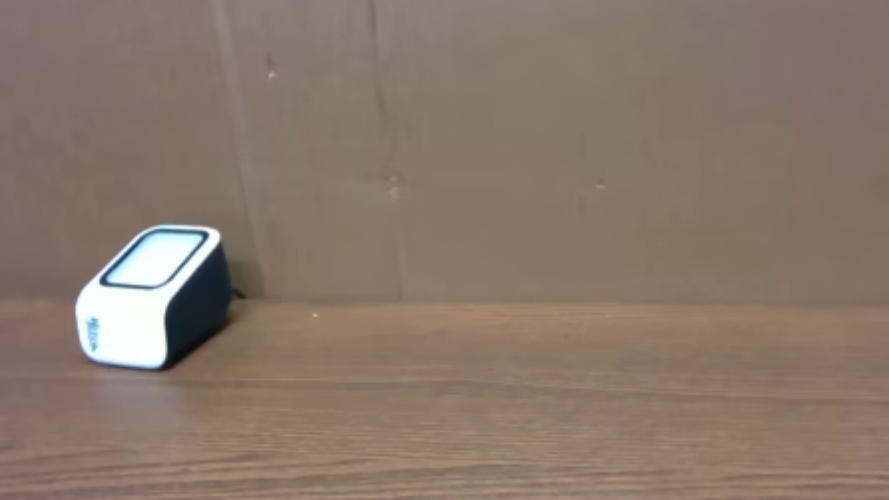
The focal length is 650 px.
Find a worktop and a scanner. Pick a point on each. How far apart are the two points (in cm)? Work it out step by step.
Worktop: pixel (553, 459), depth ≈ 41.4 cm
Scanner: pixel (152, 295), depth ≈ 52.7 cm
Gap across the image ≈ 33.5 cm
Depth gap = 52.7 - 41.4 = 11.3 cm
Distance = sqrt(gap across the image^2 + depth gap^2) = sqrt(33.5^2 + 11.3^2) = 35.4 cm
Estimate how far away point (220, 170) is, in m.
0.622
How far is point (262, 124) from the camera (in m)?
0.599
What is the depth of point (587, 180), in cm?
58.8
